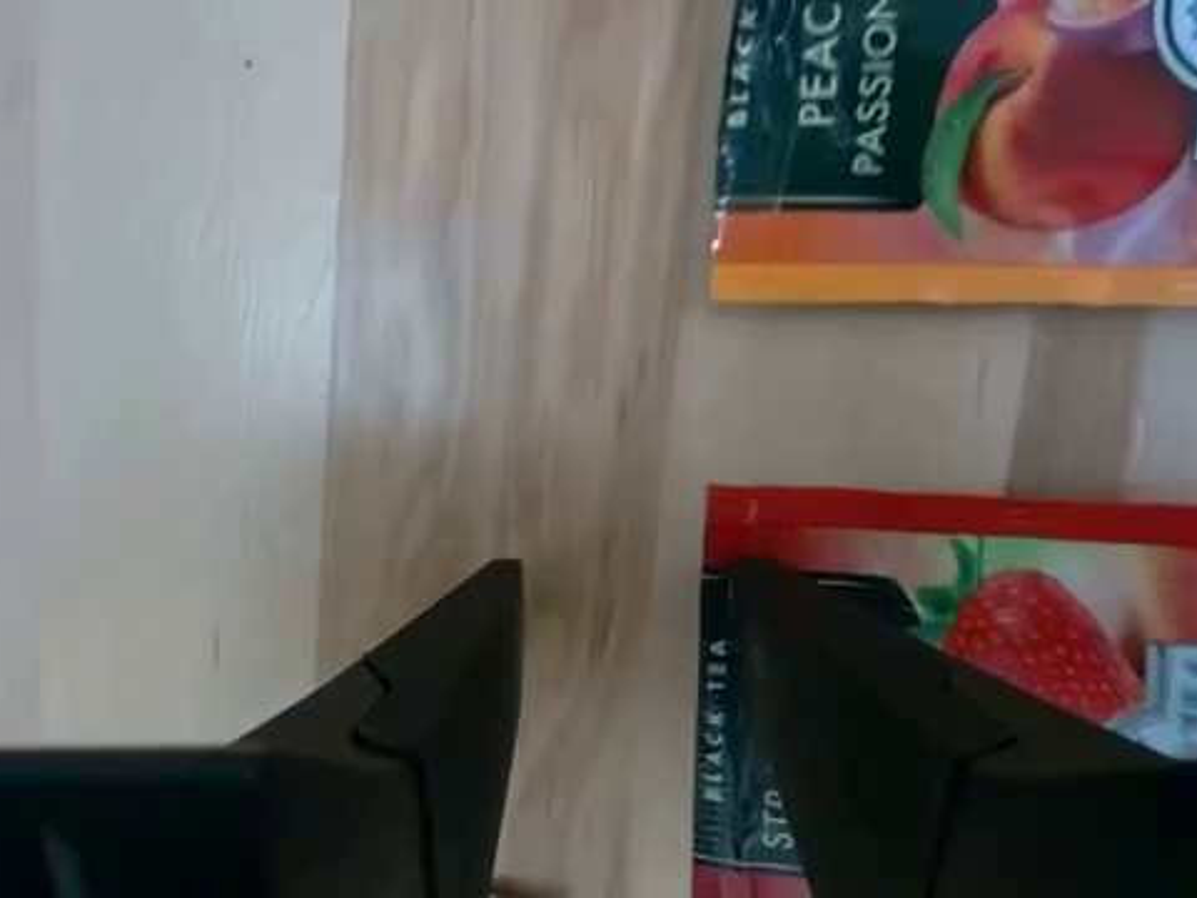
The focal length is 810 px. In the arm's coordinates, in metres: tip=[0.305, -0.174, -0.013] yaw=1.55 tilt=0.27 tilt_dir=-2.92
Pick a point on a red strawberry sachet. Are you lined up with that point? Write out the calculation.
Red strawberry sachet: pixel (1160, 614)
Where the gripper would land: (639, 600)
Offset right in the image ≈ 0.065 m
Offset up in the image ≈ 0.000 m
Image right, in the arm's axes = (cos(yaw), sin(yaw)) = (cos(1.55), sin(1.55)) = (0.021, 1.000)
Image up, in the arm's axes = (-sin(yaw), cos(yaw)) = (-1.000, 0.021)
Move = offset right × image right + offset up × image up = 0.065 × (0.021, 1.000) + 0.000 × (-1.000, 0.021) = (0.001, 0.065) m
Target = tip + move = (0.305, -0.174) + (0.001, 0.065) = (0.306, -0.109) m
Length of the move = √(0.001² + 0.065²) = 0.065 m
Lined up (within 0.02 m)? 0.065 ≥ 0.02, so no
